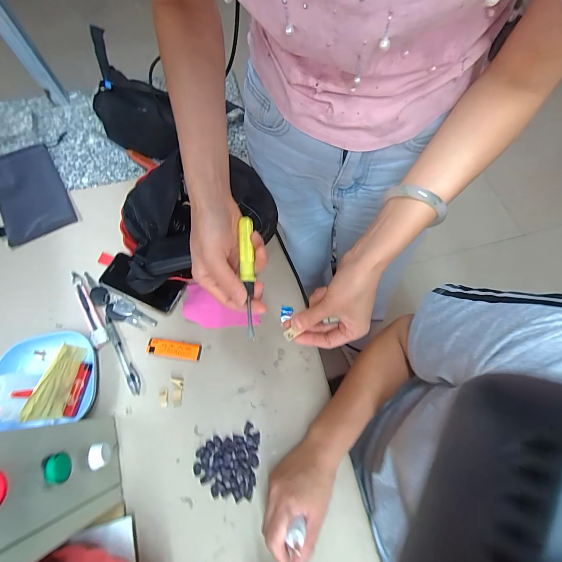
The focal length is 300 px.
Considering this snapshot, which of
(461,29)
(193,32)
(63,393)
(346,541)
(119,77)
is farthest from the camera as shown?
(119,77)

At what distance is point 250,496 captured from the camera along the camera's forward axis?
40.6cm

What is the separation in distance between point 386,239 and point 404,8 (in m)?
0.18

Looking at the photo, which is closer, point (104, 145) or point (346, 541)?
point (346, 541)

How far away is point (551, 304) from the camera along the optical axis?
0.25m

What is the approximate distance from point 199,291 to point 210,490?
0.28m

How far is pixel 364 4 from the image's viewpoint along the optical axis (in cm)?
19.1

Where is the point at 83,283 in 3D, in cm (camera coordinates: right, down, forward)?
(-33.5, 0.4, 50.9)

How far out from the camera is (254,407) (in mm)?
445

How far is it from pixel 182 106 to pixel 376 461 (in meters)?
0.50

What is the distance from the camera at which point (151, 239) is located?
490 millimetres

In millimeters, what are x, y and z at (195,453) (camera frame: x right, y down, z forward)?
(-121, 244, 423)

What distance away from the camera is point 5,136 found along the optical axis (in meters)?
0.61

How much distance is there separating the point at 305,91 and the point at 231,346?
1.191 feet

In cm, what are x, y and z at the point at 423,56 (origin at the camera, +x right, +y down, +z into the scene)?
(12.9, -20.3, 27.0)

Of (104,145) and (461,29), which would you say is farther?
(104,145)

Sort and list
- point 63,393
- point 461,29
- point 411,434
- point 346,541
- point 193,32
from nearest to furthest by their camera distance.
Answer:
point 461,29, point 193,32, point 411,434, point 346,541, point 63,393

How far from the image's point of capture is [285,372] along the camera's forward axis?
463 millimetres

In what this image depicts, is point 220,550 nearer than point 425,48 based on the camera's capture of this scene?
No

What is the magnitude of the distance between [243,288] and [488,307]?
0.25 metres

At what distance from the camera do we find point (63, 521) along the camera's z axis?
29.6 cm

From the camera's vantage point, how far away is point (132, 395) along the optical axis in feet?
1.47

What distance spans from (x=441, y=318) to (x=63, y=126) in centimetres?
80.6
